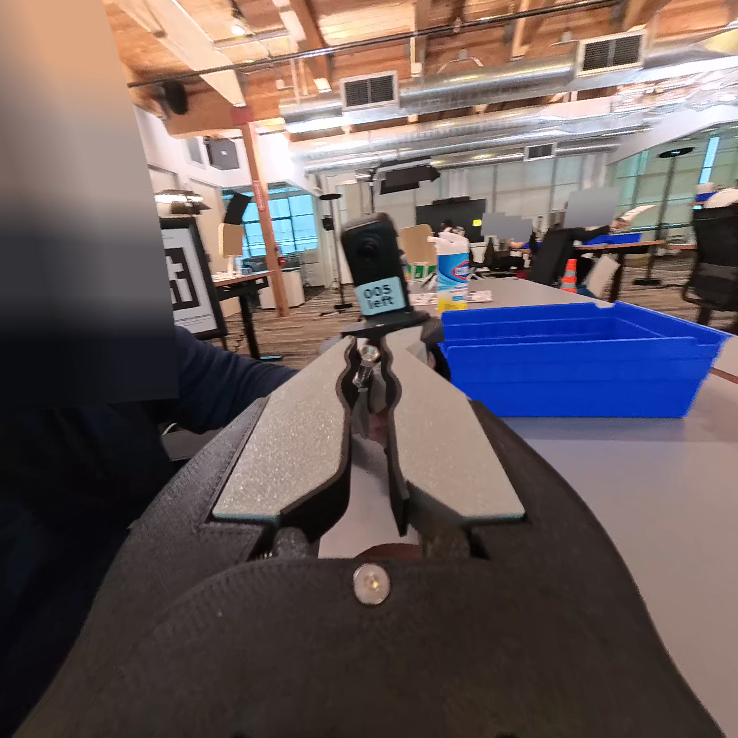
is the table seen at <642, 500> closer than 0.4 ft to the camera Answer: nope
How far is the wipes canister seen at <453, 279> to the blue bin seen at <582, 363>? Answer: 1.8 ft
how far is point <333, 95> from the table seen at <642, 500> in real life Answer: 16.5 ft
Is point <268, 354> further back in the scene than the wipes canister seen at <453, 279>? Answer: yep
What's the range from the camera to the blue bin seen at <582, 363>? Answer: 1.1 ft
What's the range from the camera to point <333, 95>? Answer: 12.6 ft
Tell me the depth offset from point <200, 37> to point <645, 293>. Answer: 3.8 ft
